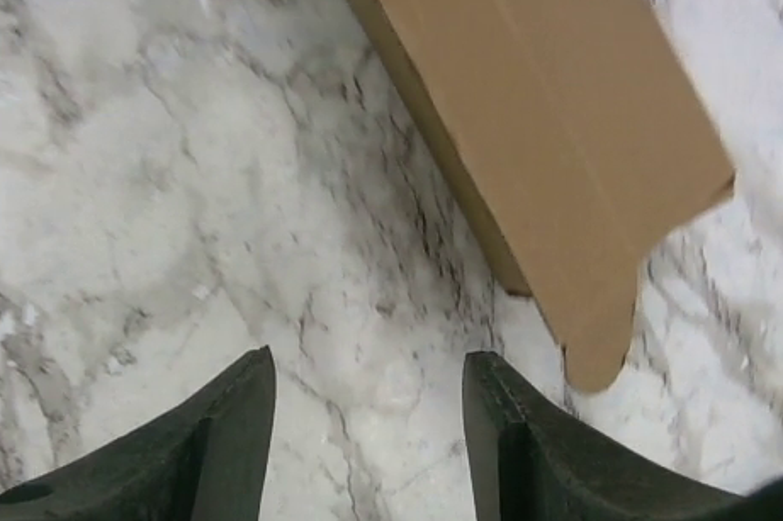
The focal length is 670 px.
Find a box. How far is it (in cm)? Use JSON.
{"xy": [537, 73], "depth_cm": 21.6}
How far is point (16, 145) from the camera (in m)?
0.27
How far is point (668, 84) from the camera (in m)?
0.25
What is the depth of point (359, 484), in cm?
29.1
